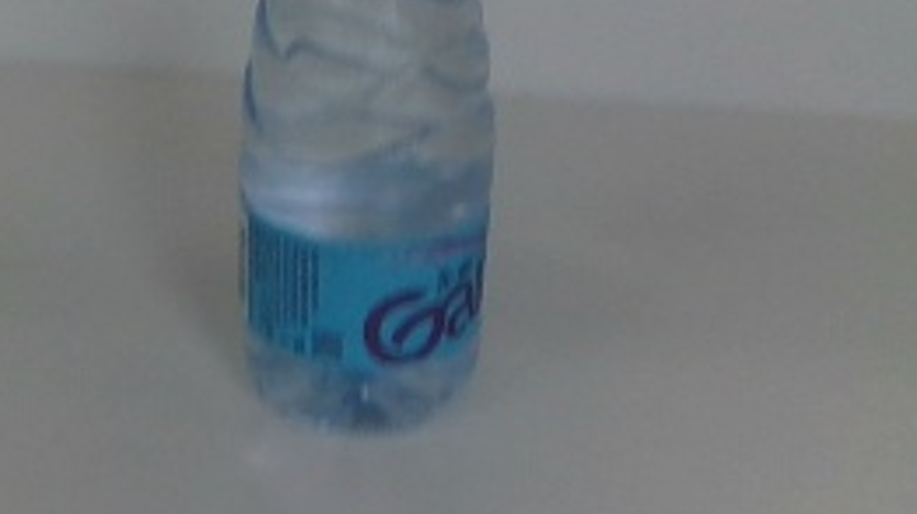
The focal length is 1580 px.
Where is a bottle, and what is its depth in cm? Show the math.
Pixel: (372, 113)
Edges: (243, 103), (491, 103)
Span in pixels = 491 - 243 = 248 px
True span ~ 6.2 cm
Depth = focal length * true span / span in pixels = 1580 * 6.2 / 248 = 39.5 cm
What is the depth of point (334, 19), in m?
0.372
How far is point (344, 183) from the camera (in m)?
0.385
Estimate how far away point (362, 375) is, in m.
0.411
